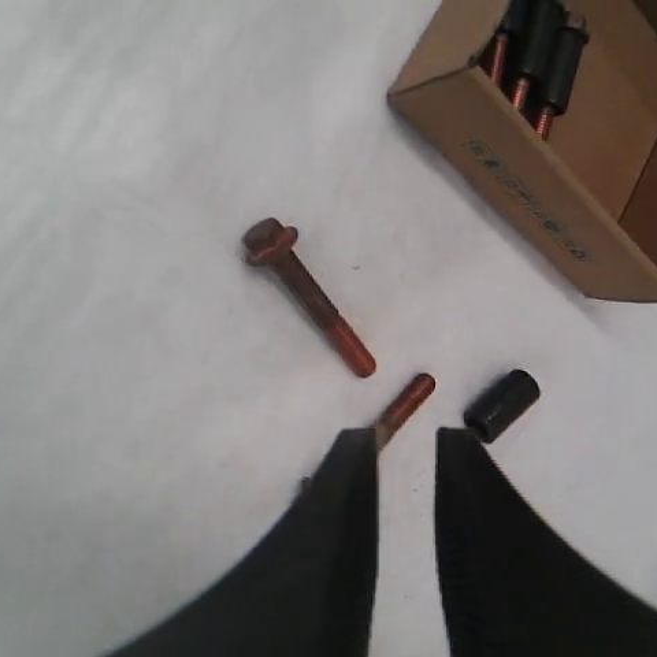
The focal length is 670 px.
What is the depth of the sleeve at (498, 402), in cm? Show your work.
Physical size ≈ 1.8 cm
Edge pixels: (485, 389), (515, 419)
Apparent size = sqrt((515 - 485)^2 + (419 - 389)^2) = 42 px
Depth = focal length * physical size / apparent size = 670 * 1.8 / 42 = 28.7 cm
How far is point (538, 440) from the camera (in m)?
0.314
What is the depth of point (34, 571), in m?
0.197
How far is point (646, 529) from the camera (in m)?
0.364
